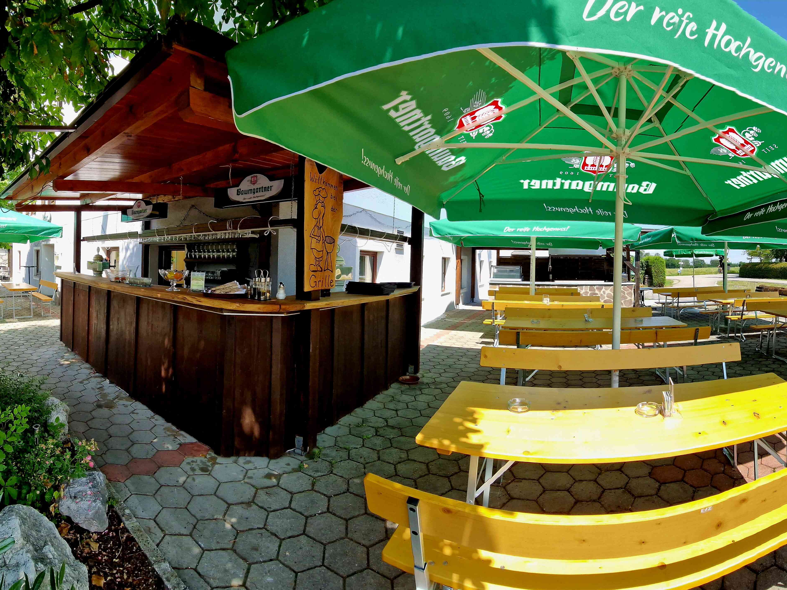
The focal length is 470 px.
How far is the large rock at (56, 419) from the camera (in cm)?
360.9
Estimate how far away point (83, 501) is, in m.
2.543
